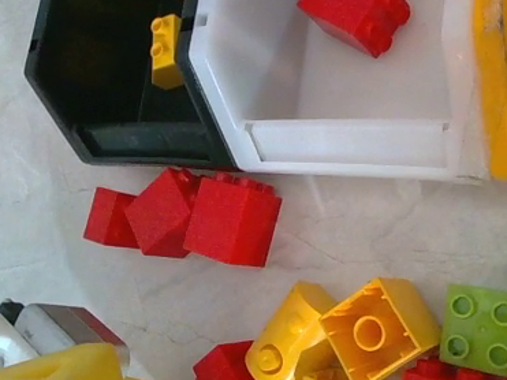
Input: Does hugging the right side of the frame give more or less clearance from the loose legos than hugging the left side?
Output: Less.
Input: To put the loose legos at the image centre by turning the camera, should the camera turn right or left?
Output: Right.
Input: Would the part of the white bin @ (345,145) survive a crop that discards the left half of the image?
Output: Yes.
